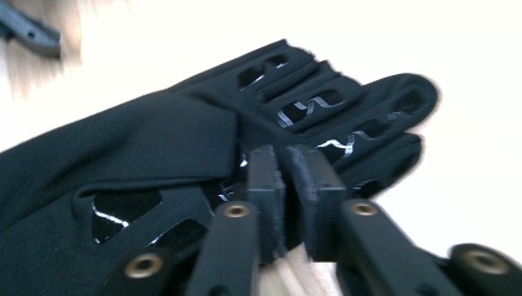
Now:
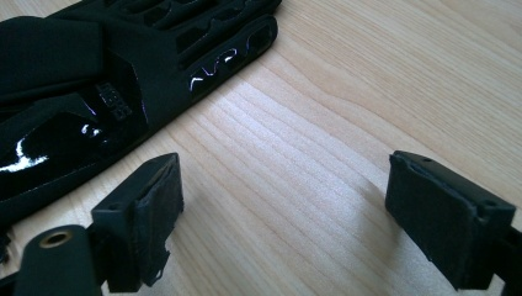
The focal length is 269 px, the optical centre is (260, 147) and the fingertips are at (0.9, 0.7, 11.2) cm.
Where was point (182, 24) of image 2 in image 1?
[317, 128]
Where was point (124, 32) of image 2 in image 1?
[258, 129]
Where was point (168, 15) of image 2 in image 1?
[307, 118]
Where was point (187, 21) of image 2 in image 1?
[322, 125]
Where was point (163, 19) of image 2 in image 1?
[300, 121]
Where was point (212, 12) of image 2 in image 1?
[351, 119]
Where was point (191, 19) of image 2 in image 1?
[326, 122]
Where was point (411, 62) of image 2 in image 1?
out of view
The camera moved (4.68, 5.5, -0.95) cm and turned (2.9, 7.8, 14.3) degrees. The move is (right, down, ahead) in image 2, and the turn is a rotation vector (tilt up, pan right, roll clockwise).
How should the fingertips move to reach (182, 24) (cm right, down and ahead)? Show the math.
Same point in image 1: (317, 128)
Lens distortion: small
With the camera's turn undone = (317, 128) rotated by (-2.9, -7.8, -14.3) degrees = (275, 133)
Shift in y = 133 - 24 = 109 px
Pixels from centre = 133 - 147 = -14 px
Depth = (focal length * move down - pixels from centre * move ahead) / shift = (269 * 5.5 - (-14) * (-0.95)) / 109 = (1479.5 - 13.3) / 109 = 1466.2 / 109 = 13.5 cm
Right of the camera = (x - centre x) * depth / focal length = (182 - 260) * 13.5 / 269 = -3.9 cm
Down from the camera = (y - centre y) * depth / focal length = (24 - 147) * 13.5 / 269 = -6.2 cm
Offset = (right, down, depth) - fingertips = (-3.9, -6.2, 13.5) - (0.9, 0.7, 11.2) = (-4.8, -6.9, 2.3) cm
Is that point where the fingertips would close? no
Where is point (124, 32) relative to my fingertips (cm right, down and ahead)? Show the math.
Same point in image 1: (258, 129)
Lens distortion: small
With the camera's turn undone = (258, 129) rotated by (-2.9, -7.8, -14.3) degrees = (219, 148)
Shift in y = 148 - 32 = 116 px
Pixels from centre = 148 - 147 = 1 px
Depth = (focal length * move down - pixels from centre * move ahead) / shift = (269 * 5.5 - 1 * (-0.95)) / 116 = (1479.5 - (-0.95)) / 116 = 1480.45 / 116 = 12.8 cm
Right of the camera = (x - centre x) * depth / focal length = (124 - 260) * 12.8 / 269 = -6.5 cm
Down from the camera = (y - centre y) * depth / focal length = (32 - 147) * 12.8 / 269 = -5.5 cm
Offset = (right, down, depth) - fingertips = (-6.5, -5.5, 12.8) - (0.9, 0.7, 11.2) = (-7.4, -6.2, 1.6) cm
Is that point where the fingertips would close? no
